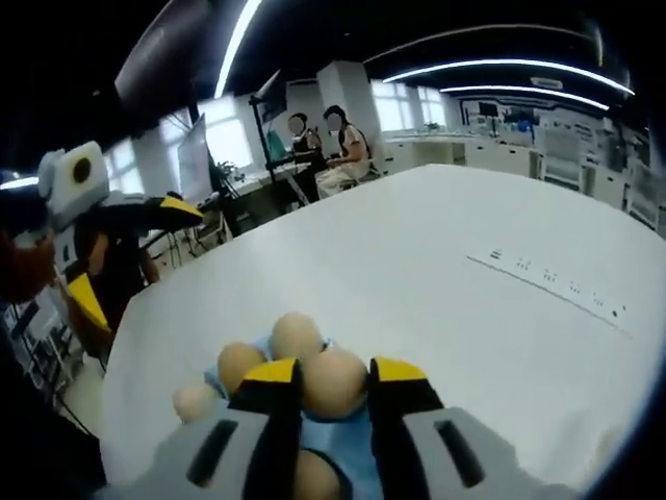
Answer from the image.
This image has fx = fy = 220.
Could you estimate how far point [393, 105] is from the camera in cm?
432 cm

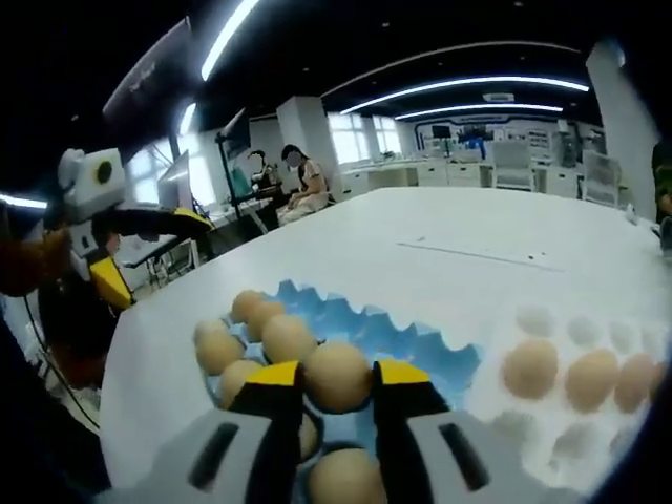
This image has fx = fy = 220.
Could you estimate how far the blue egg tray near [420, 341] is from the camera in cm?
15 cm

